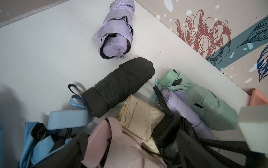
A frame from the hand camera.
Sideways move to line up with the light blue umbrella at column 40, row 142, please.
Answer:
Left by 10.9 cm.
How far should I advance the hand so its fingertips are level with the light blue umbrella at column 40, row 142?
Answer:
0.7 cm.
